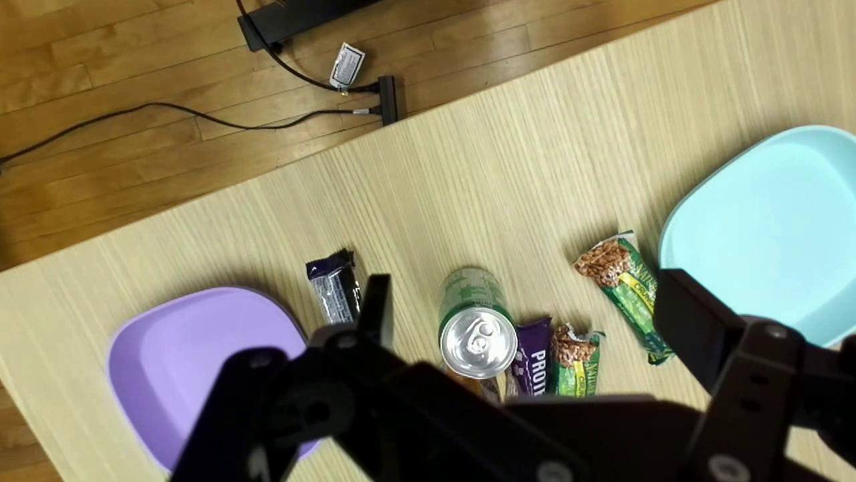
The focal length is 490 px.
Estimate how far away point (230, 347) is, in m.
0.46
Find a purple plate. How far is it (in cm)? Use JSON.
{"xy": [176, 342], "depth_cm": 45.7}
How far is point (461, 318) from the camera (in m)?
0.34
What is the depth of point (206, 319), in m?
0.45
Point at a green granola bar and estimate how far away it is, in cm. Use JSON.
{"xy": [610, 263], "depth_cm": 41.2}
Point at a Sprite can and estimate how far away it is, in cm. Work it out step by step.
Pixel: (477, 327)
Edge pixels: (438, 335), (507, 312)
Size in the image = √((507 - 438)² + (335 - 312)²) = 73 px
Real size ≈ 5.1 cm
Distance = focal length × real size / size in the image = 490 × 5.1 / 73 = 34.2 cm
